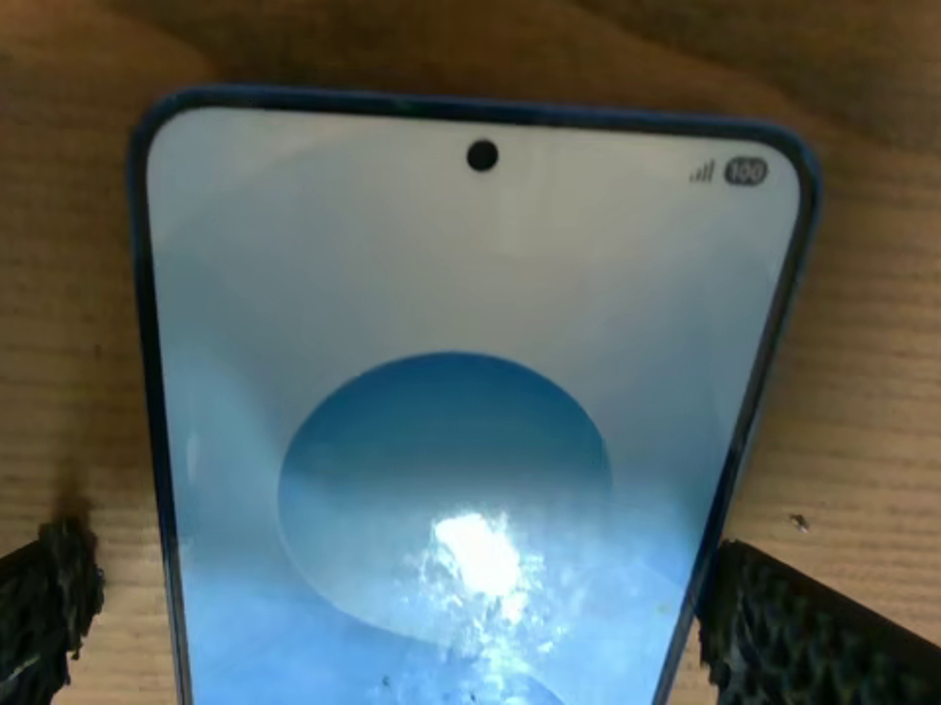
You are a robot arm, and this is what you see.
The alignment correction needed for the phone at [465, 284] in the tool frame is 0.4 in right and 1.8 in up.
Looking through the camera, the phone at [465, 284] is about 2.9 in away.
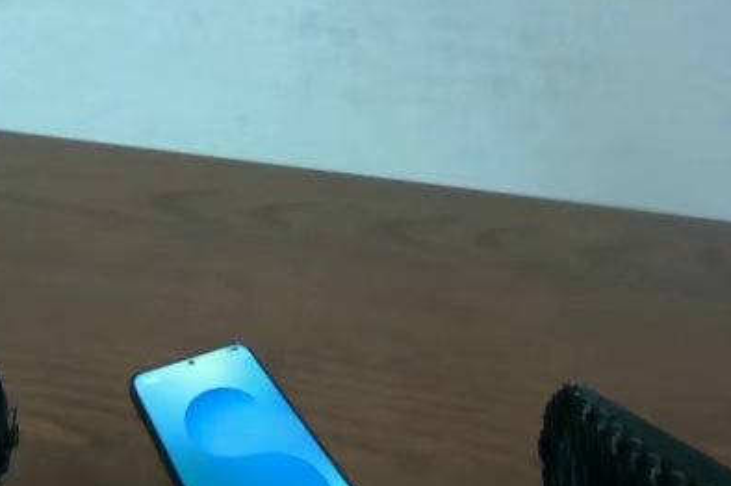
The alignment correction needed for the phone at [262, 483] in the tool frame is 0.3 in left and 6.8 in down.
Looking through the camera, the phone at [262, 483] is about 11.3 in away.
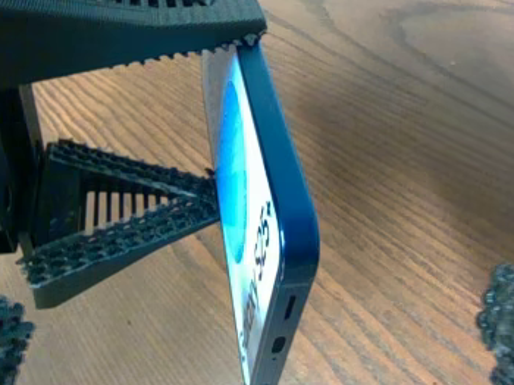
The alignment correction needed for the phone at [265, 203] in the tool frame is 0.3 in right and 0.8 in up.
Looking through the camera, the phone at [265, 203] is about 3.8 in away.
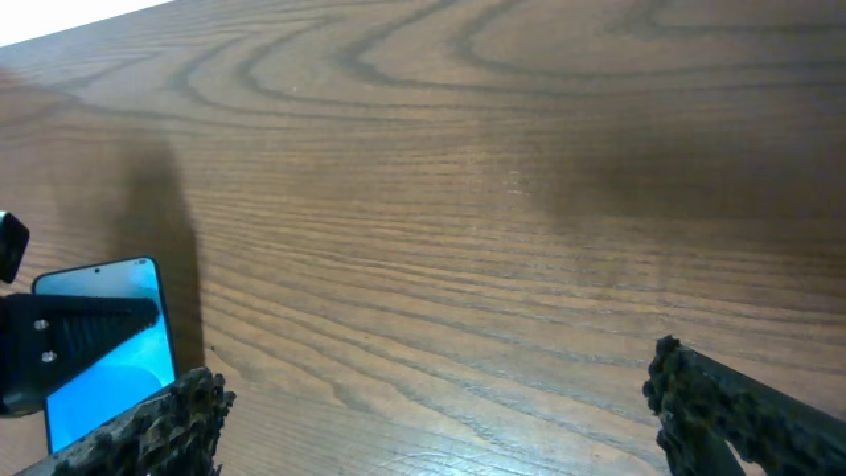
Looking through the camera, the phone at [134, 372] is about 11.7 in away.
